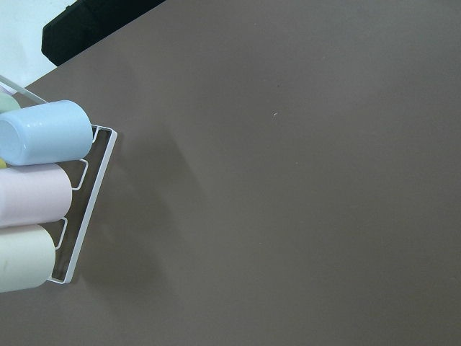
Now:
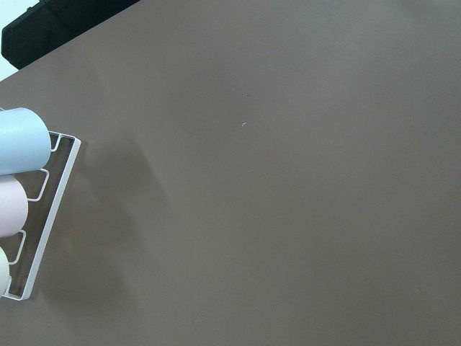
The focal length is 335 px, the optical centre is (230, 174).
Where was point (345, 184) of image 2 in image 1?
[378, 172]
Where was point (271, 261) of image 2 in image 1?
[304, 248]
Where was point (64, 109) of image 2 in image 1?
[101, 103]
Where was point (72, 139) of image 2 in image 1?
[109, 131]
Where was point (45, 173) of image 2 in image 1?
[84, 163]
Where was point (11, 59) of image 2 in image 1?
[50, 56]
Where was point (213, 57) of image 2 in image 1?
[244, 49]
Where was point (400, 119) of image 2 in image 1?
[434, 107]
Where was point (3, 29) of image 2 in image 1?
[43, 27]
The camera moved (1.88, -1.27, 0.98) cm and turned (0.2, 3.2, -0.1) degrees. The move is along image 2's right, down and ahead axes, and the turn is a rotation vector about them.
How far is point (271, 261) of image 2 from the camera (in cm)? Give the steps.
Same point in image 1: (304, 248)
Lens distortion: small
With the camera's turn undone = (304, 248) rotated by (-0.2, -3.2, 0.1) degrees = (285, 249)
Shift in x = 285 − 271 = 14 px
Pixels from centre = 285 − 230 = 55 px
Depth = (focal length × move right − pixels from centre × move ahead) ÷ shift = (335 × 1.88 − 55 × 0.98) ÷ 14 = (629.8 − 53.9) ÷ 14 = 575.9 ÷ 14 = 41.1 cm
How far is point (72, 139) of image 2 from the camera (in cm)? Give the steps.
Same point in image 1: (109, 131)
Lens distortion: small
With the camera's turn undone = (109, 131) rotated by (-0.2, -3.2, 0.1) degrees = (88, 131)
Shift in x = 88 − 72 = 16 px
Pixels from centre = 88 − 230 = -142 px
Depth = (focal length × move right − pixels from centre × move ahead) ÷ shift = (335 × 1.88 − (-142) × 0.98) ÷ 16 = (629.8 − (-139.16)) ÷ 16 = 768.96 ÷ 16 = 48.1 cm
